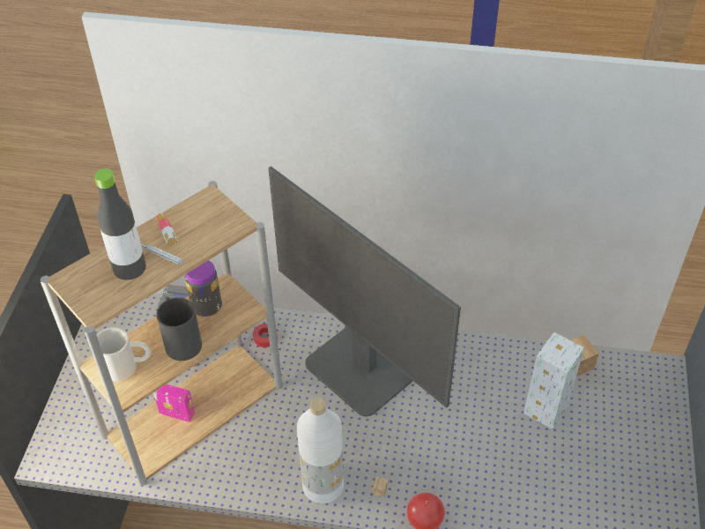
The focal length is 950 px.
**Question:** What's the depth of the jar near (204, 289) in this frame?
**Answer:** 6.3ft.

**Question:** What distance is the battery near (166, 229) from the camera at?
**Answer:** 5.8ft.

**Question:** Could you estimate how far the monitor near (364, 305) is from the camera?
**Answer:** 6.6ft.

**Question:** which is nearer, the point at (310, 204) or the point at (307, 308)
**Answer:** The point at (310, 204).

